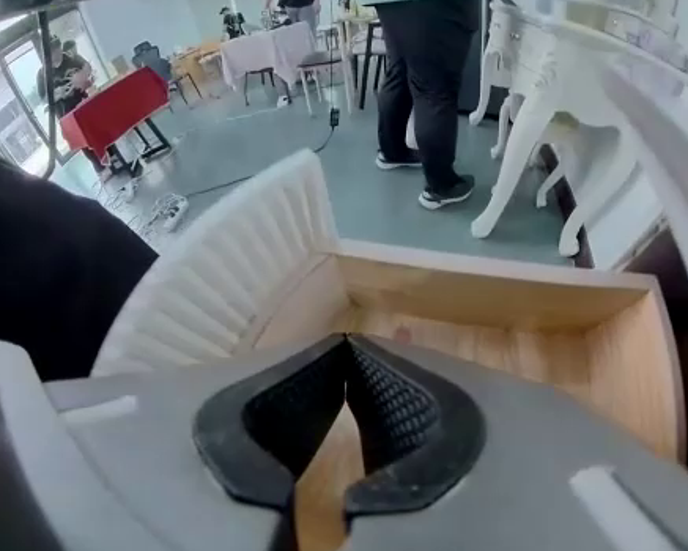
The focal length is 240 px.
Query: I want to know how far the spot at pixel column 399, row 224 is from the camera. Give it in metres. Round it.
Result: 0.99 m
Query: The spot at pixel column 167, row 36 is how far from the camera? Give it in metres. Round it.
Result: 2.26 m
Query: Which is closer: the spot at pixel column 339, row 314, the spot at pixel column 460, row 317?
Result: the spot at pixel column 460, row 317
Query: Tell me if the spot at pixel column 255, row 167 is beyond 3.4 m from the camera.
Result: no
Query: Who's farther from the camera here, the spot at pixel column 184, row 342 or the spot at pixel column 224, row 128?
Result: the spot at pixel column 224, row 128
